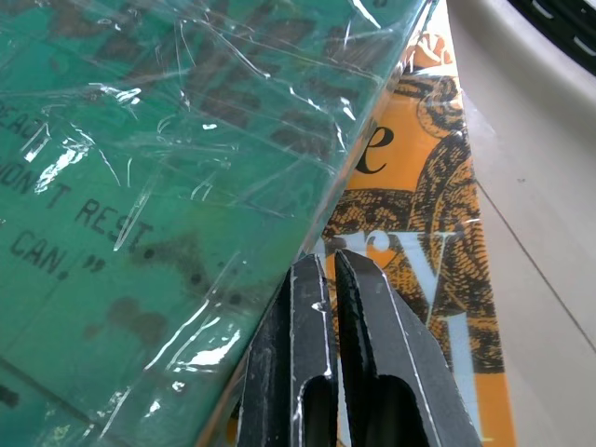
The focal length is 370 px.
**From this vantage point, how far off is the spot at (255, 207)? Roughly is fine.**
10 cm

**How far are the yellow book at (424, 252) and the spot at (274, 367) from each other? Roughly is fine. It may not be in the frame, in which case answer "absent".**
7 cm

